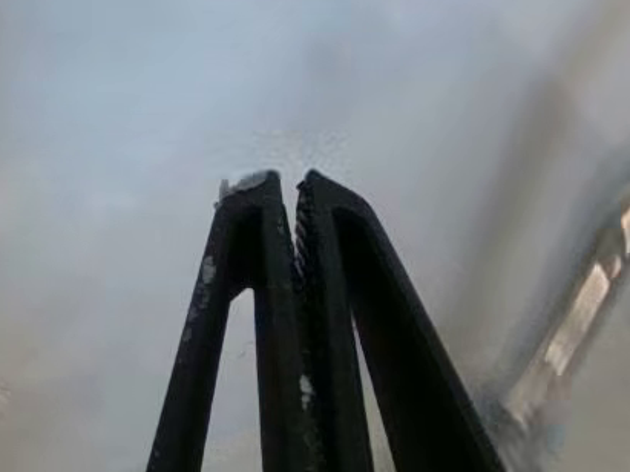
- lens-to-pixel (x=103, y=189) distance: 355 mm
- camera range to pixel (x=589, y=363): 617 mm
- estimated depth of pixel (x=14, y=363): 395 mm
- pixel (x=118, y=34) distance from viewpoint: 313 mm
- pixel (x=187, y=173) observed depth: 367 mm
